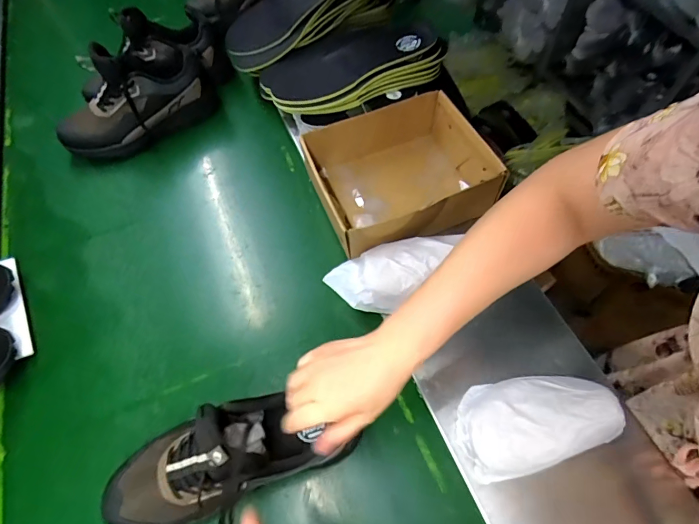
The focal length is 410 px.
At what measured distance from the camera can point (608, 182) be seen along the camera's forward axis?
11.67 inches

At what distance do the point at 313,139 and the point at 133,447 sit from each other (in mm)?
525

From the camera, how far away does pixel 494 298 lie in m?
0.38

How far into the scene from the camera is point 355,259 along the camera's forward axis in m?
0.61

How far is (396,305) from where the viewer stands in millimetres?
566

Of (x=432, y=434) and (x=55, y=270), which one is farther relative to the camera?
(x=55, y=270)

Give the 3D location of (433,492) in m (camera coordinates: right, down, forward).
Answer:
(0.107, 0.292, 0.514)

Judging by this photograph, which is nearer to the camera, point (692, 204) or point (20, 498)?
point (692, 204)

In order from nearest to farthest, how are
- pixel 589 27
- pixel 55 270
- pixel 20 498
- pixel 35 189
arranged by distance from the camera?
pixel 20 498, pixel 55 270, pixel 35 189, pixel 589 27

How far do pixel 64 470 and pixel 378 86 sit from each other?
0.72 metres

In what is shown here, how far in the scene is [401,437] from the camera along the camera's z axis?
0.55 meters

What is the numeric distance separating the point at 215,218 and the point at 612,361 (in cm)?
81.2

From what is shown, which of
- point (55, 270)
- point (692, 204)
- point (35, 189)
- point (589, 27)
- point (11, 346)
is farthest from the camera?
point (589, 27)

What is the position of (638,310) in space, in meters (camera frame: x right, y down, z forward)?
(0.683, 0.115, 0.960)

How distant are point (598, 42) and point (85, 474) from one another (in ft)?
5.68

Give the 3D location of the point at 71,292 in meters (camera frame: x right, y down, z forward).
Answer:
(-0.461, 0.050, 0.674)

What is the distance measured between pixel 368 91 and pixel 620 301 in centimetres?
76.3

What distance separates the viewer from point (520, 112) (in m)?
1.47

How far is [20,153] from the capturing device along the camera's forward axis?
0.84m

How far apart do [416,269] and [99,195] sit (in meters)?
0.62

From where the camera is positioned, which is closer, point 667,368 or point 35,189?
point 667,368

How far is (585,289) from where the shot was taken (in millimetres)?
958

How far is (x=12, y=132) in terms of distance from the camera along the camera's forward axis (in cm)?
86.9
